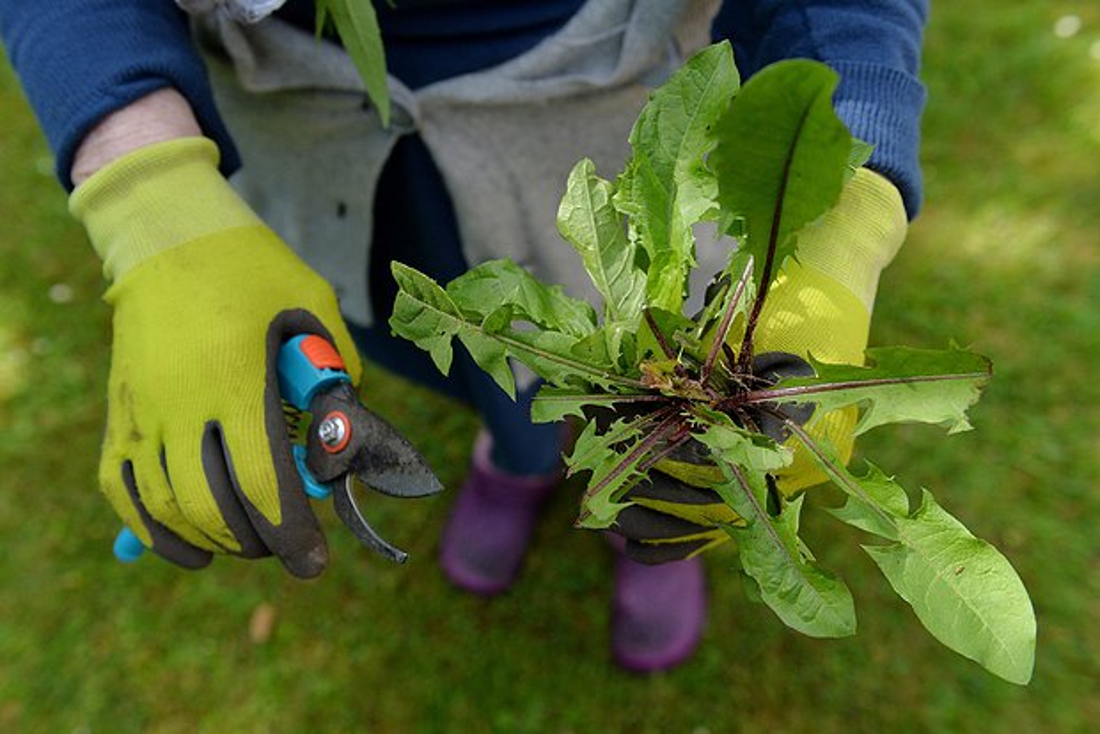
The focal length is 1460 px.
- So how far is the pruning shears at 334,445 from the green leaf at 676,167, in metres? Reply in plain English.
- The green leaf at 676,167 lies at a distance from the pruning shears at 334,445 of about 0.211 metres.
- How far is the teal handle grip at 295,389 from me, looking through this camera, in metres? Reply in plain English.
- From where the picture was taken, the teal handle grip at 295,389 is about 0.728 metres away.
- what is distance of the pruning shears to the camera
In metres, please. Reply in plain English.
- Along the camera's viewing axis, the pruning shears is 0.701 metres out.
